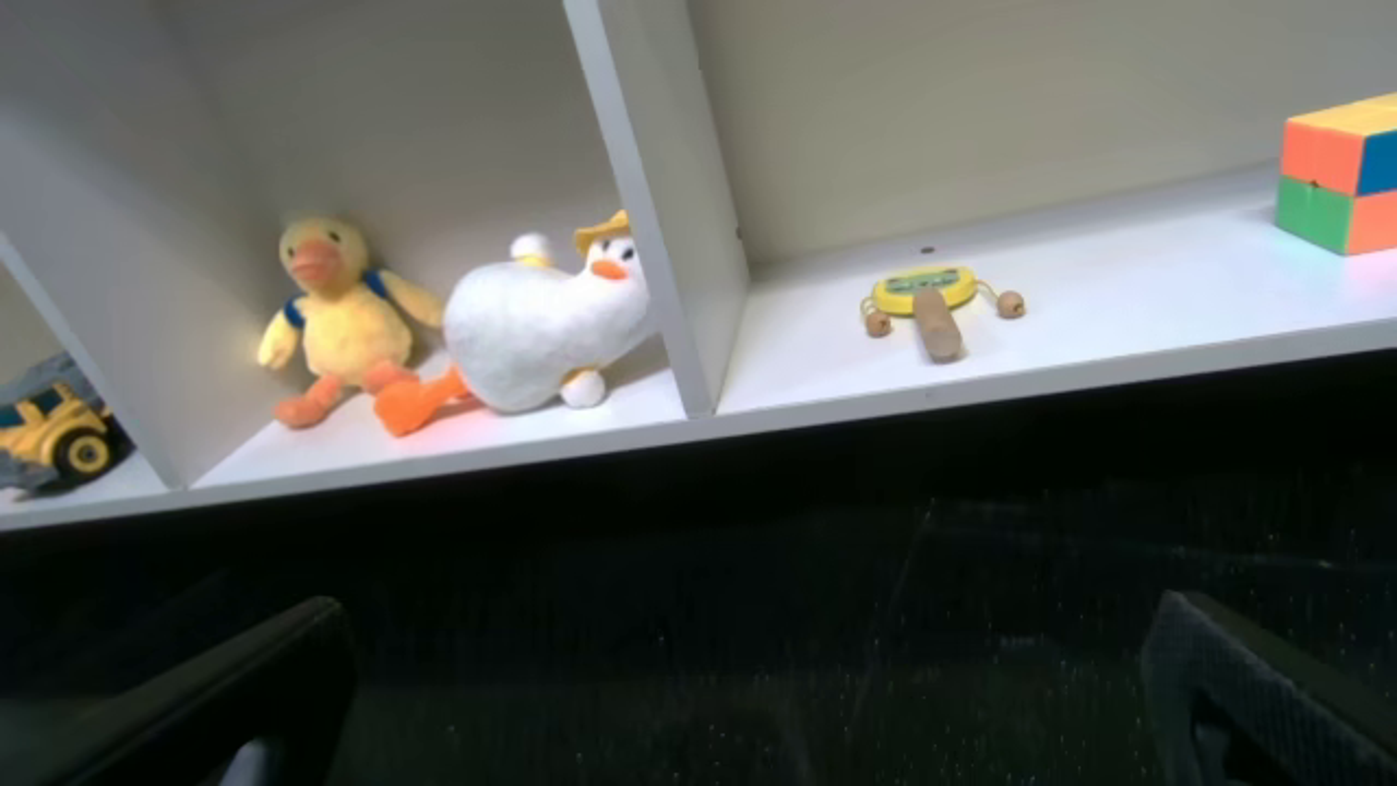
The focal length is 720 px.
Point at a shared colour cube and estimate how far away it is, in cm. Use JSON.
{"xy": [1336, 206], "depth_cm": 29.9}
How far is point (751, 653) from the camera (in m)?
0.308
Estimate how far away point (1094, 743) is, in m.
0.238
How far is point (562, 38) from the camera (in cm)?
41.5
